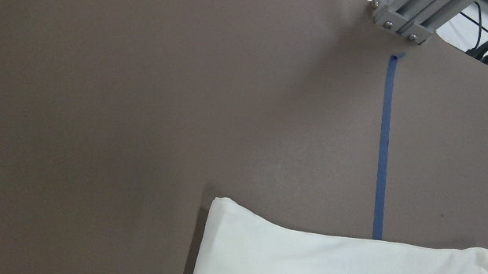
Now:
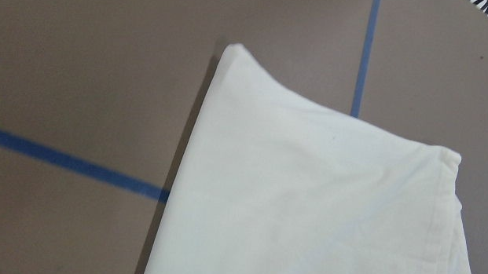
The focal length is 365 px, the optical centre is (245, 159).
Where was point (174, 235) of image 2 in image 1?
out of view
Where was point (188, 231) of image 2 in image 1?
out of view
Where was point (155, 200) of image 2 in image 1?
out of view
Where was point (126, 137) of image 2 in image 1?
out of view
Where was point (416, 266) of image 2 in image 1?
out of view
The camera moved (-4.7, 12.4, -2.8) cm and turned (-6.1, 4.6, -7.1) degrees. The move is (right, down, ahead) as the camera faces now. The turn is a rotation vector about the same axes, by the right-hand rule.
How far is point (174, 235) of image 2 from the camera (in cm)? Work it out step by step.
In image 1: out of view, so can't triangulate
Depth by eye ≈ 27.0 cm
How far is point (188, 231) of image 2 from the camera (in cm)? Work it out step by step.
In image 1: out of view, so can't triangulate
Depth by eye ≈ 27.6 cm
